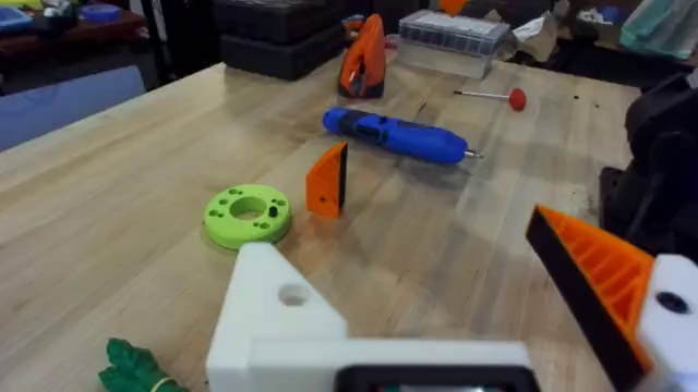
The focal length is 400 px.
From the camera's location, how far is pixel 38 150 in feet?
1.695

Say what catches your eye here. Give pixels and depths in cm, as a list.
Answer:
- blue screwdriver (398, 133): 52.6 cm
- dark-green vegetable (130, 365): 26.6 cm

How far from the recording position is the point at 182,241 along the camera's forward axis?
39.9 centimetres

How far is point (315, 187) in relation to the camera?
42.3 cm

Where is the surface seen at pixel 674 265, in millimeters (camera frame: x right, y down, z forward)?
(128, 26, 155)

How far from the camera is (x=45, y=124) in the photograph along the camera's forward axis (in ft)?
4.354

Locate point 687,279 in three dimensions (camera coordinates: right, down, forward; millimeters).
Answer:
(128, 30, 148)

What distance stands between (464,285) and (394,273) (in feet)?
0.214

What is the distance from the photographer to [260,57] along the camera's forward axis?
0.731 m

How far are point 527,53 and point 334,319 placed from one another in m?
1.371

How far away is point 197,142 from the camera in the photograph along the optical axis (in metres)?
0.553

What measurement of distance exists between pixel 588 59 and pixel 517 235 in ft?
3.810

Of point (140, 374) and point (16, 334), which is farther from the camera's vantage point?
point (16, 334)

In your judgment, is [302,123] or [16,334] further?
[302,123]

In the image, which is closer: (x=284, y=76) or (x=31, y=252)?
(x=31, y=252)

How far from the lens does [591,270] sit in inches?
6.48

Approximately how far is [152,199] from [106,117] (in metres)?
0.245

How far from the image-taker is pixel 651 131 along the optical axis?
1.172ft
